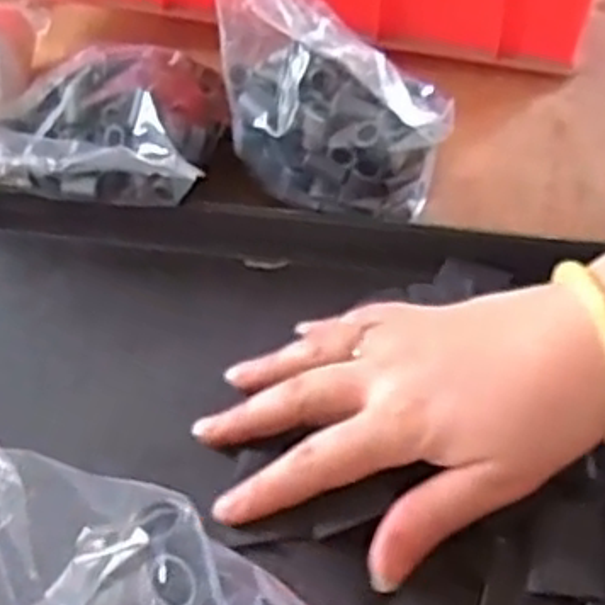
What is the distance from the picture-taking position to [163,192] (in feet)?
1.550

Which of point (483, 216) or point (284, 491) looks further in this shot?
point (483, 216)

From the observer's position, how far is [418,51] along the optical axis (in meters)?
0.581

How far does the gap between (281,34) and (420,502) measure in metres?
0.210

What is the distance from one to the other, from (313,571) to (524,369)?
0.108m

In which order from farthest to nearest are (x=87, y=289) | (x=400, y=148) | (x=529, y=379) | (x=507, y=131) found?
(x=507, y=131), (x=87, y=289), (x=400, y=148), (x=529, y=379)

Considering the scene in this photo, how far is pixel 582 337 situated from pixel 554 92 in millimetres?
266

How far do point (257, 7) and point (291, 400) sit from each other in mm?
176

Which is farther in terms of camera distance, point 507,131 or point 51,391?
point 507,131

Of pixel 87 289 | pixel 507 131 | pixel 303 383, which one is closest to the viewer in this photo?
pixel 303 383

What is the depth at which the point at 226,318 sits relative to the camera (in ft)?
1.498

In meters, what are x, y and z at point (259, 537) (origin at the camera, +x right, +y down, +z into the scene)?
(-0.016, 0.087, 0.374)

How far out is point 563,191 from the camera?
500 mm

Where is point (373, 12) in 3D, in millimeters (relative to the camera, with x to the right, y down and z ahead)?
(42, -172, 571)

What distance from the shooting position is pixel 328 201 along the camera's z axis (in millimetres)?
462

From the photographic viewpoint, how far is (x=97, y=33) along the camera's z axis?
0.625 m

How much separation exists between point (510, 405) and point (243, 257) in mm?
184

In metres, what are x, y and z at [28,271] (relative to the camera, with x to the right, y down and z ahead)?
(-0.136, -0.016, 0.495)

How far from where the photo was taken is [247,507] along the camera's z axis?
374 millimetres

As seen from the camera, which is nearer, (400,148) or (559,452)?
(559,452)

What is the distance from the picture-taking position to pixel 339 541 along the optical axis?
370 mm

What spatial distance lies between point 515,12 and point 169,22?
21.5 cm

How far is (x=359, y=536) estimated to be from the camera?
0.369 metres
